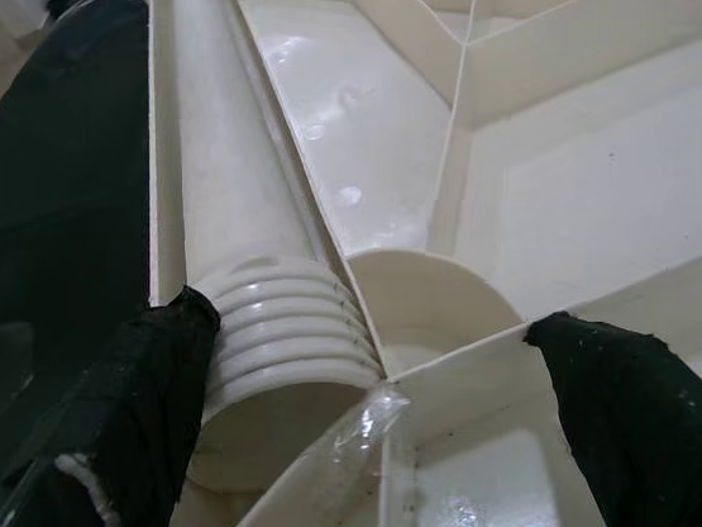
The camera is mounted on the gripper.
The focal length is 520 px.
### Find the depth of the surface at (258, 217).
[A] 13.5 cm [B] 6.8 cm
A

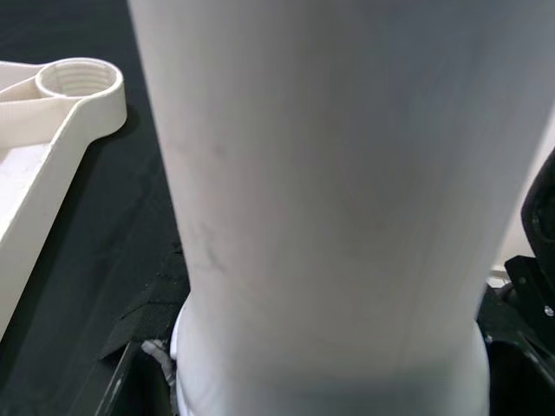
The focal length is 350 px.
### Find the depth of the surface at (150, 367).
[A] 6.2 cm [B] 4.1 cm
A

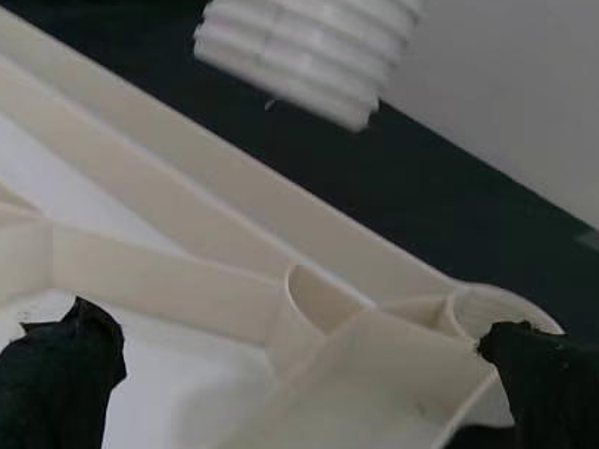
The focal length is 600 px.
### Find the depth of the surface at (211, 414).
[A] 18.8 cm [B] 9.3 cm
A

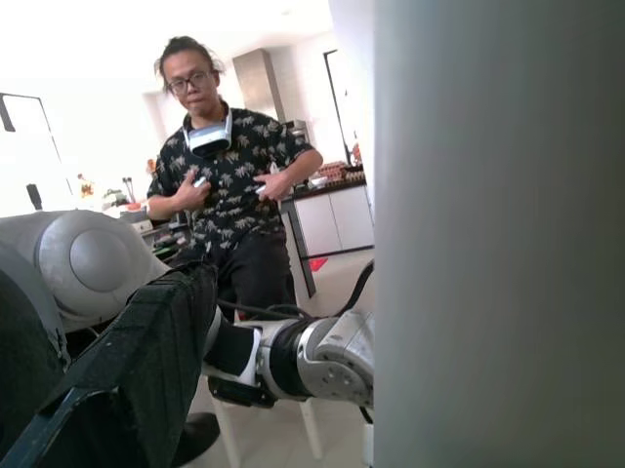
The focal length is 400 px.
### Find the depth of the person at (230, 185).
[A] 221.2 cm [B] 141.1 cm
B

